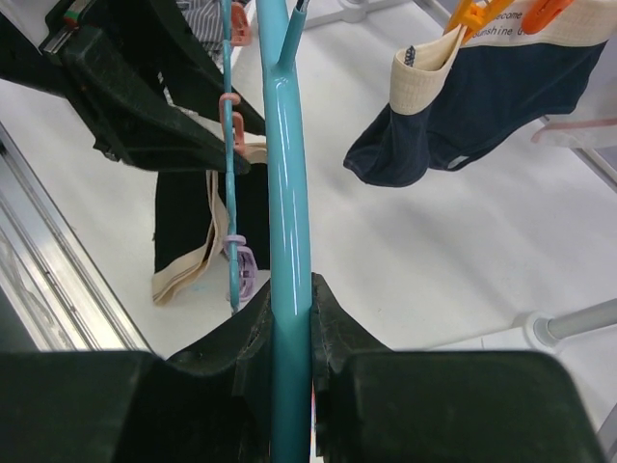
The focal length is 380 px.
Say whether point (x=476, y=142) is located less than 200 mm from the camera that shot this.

no

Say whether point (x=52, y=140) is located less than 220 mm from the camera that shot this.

no

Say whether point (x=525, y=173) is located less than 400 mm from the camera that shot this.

no

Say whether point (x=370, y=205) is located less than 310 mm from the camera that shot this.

no

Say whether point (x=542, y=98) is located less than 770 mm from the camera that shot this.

yes

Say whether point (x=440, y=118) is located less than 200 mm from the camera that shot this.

no

